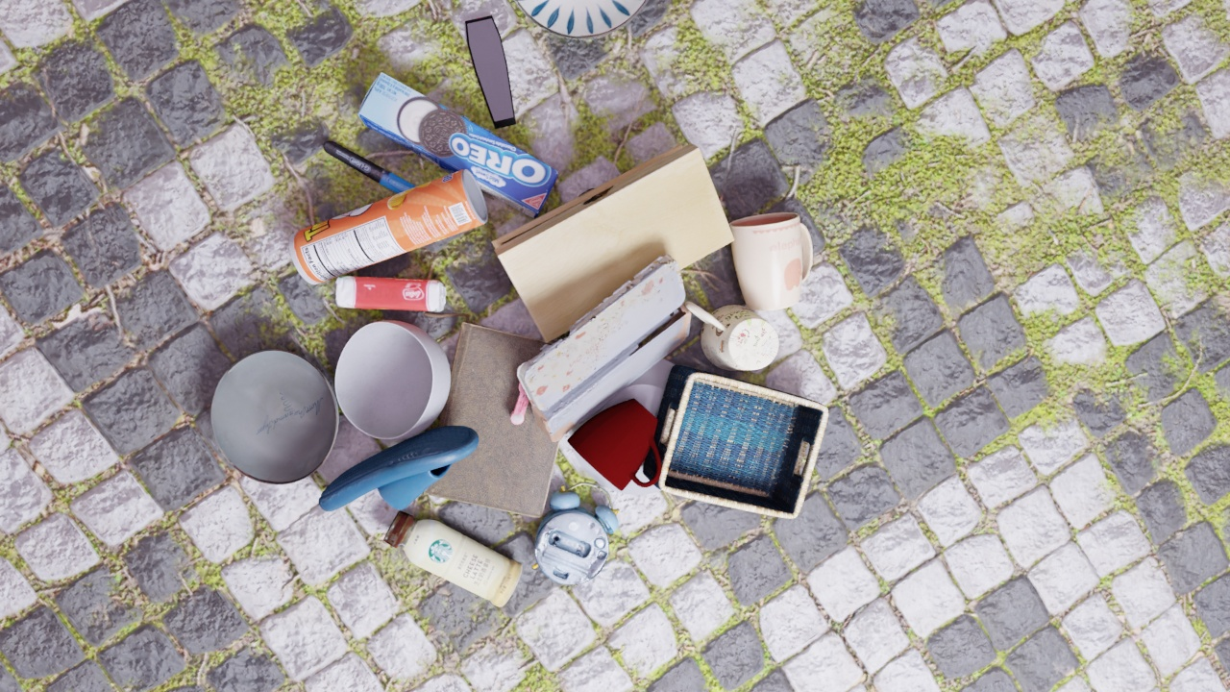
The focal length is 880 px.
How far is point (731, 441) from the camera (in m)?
1.011
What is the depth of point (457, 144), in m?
0.971
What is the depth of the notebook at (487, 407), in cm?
104.2
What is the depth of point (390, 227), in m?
0.942
